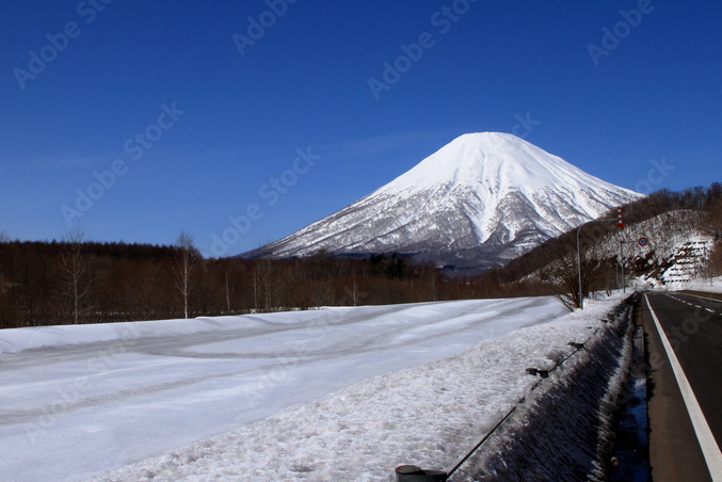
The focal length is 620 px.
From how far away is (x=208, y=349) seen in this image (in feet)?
60.1

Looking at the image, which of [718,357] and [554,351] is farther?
[718,357]

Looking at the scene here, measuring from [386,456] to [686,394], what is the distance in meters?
6.59

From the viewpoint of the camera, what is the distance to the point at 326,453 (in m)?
5.35

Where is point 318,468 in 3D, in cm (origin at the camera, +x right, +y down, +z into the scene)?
(-33, 177, 494)

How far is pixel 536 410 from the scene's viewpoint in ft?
21.9

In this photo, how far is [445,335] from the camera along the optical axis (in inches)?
931

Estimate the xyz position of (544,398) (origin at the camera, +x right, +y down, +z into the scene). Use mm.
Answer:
(2102, 1799, 7270)

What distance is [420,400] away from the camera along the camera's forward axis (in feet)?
24.5

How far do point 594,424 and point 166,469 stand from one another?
503cm

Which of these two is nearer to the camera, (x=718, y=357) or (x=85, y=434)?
(x=85, y=434)

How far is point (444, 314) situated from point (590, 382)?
27.5 meters

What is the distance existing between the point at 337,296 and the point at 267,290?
13.1 meters

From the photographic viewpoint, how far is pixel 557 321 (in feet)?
70.0

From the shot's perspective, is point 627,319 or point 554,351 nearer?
point 554,351

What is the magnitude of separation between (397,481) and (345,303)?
5843cm

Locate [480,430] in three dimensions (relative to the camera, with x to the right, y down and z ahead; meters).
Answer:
(1.10, 1.74, 5.85)

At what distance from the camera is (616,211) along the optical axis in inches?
1289

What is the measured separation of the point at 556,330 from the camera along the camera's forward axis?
55.6 feet

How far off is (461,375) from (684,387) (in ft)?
12.6

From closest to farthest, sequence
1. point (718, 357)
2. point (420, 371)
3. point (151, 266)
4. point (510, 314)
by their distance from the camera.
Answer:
point (420, 371) → point (718, 357) → point (510, 314) → point (151, 266)

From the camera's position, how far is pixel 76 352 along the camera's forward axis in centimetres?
1717

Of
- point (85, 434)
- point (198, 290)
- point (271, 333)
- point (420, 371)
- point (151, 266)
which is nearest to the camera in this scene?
point (85, 434)
